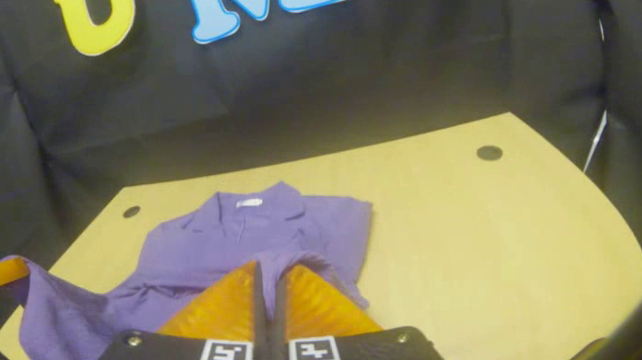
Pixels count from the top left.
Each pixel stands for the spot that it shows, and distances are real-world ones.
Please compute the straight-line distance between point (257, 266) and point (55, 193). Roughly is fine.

About 1115 mm

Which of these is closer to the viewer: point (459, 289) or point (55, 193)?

Point (459, 289)

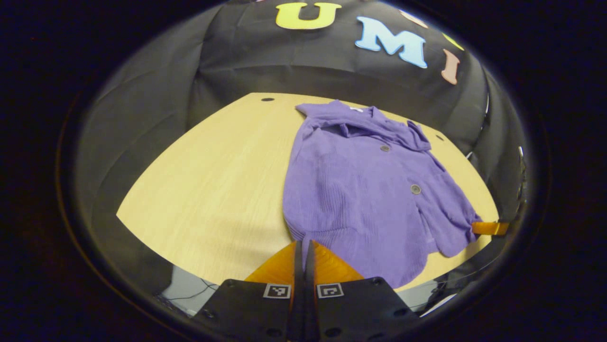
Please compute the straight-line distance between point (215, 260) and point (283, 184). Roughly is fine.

About 174 mm

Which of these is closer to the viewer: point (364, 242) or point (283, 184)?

Point (364, 242)

